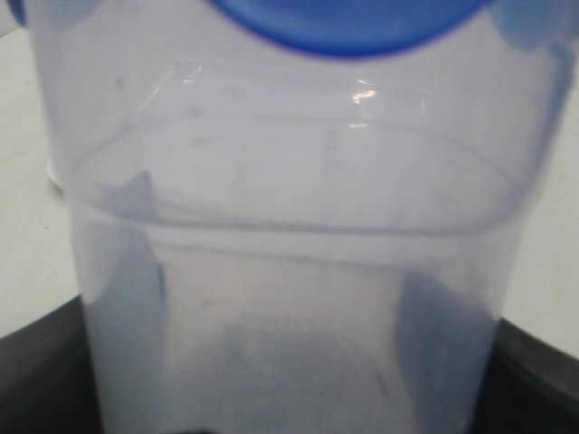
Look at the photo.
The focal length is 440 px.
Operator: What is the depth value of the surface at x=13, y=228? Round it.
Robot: about 25 cm
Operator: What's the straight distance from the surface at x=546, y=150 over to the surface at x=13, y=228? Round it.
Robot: about 33 cm
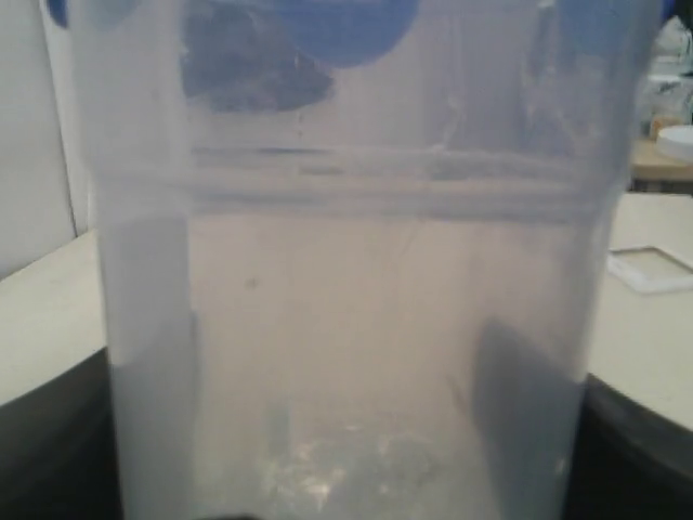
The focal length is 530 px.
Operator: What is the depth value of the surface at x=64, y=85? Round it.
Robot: about 58 cm
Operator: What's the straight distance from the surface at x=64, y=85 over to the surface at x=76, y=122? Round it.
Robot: about 4 cm
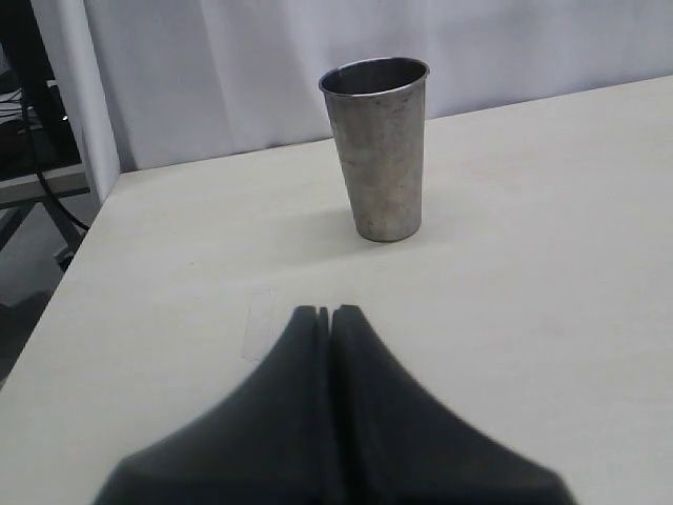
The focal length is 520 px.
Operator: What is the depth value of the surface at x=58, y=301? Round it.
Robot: about 47 cm
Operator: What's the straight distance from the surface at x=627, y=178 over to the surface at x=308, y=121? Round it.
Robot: about 37 cm
